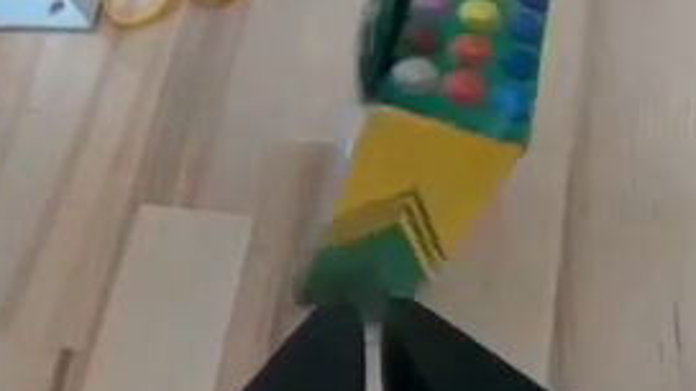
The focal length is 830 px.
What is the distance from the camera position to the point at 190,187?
271 millimetres

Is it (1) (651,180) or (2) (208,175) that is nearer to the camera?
(1) (651,180)

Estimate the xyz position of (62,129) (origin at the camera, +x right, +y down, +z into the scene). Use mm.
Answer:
(-103, -24, 292)

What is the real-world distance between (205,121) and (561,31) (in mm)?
119

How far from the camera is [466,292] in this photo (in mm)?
238

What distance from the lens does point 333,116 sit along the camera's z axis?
270 mm

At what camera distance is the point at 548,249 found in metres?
0.238

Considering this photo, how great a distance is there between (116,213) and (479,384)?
21.4cm

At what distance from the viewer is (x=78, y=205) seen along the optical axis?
0.277 meters

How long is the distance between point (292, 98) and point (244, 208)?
0.136ft

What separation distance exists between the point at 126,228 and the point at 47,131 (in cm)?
5.4

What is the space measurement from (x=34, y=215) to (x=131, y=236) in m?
0.039

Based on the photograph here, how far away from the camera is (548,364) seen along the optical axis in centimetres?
22.5

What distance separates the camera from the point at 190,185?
271 millimetres

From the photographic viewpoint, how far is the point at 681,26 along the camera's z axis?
0.257 meters

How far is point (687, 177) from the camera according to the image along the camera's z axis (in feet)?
0.781

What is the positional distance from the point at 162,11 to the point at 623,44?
161 mm

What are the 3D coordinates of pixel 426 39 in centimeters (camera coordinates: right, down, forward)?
(1.3, -2.6, 13.9)

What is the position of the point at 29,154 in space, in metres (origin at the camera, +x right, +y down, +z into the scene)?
(-0.115, -0.015, 0.291)
